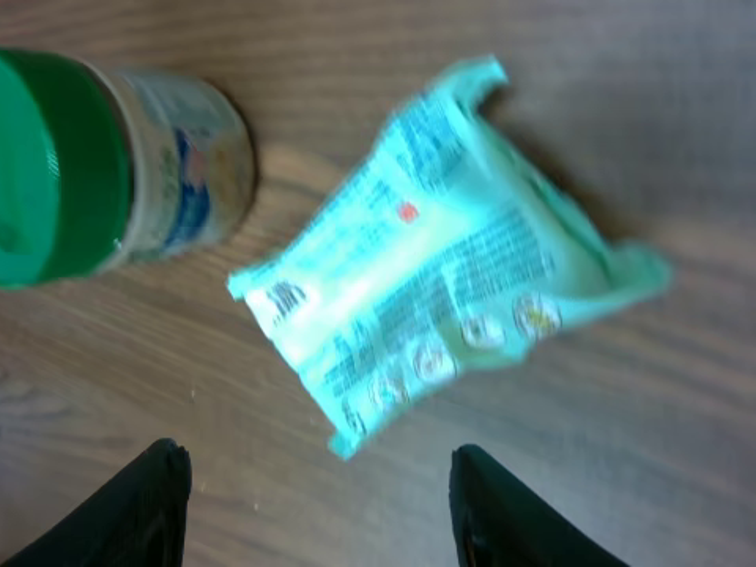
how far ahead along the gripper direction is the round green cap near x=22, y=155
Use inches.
approximately 2.4in
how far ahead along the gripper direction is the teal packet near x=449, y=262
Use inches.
approximately 2.2in
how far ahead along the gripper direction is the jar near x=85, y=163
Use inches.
approximately 2.4in
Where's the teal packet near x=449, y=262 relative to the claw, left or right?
right
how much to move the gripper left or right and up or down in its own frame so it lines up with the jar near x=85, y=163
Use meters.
0.064m left / 0.044m up
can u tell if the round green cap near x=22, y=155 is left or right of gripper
left
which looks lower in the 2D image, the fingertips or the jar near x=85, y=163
the fingertips
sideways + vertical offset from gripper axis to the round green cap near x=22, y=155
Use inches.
3.1in left / 1.8in up
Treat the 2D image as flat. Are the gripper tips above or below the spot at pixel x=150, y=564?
above
